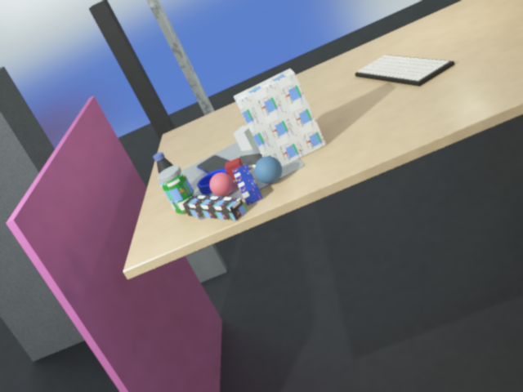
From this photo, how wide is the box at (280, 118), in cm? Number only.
17
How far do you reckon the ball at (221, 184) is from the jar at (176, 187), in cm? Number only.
12
